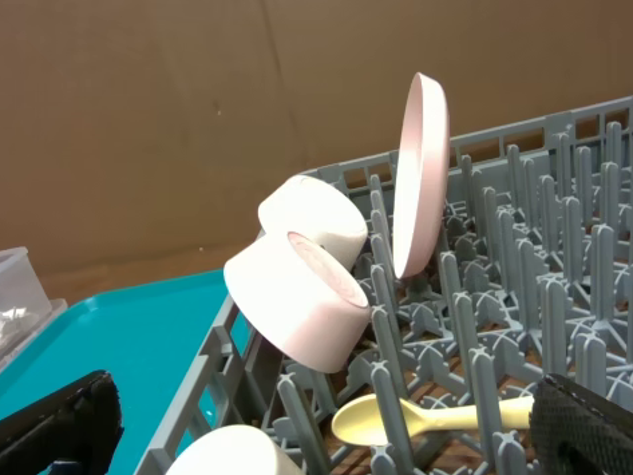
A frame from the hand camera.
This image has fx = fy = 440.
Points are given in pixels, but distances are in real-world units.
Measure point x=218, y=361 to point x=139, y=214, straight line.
~19.2 inches
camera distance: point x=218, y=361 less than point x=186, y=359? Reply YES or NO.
YES
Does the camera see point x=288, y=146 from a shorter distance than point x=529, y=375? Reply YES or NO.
NO
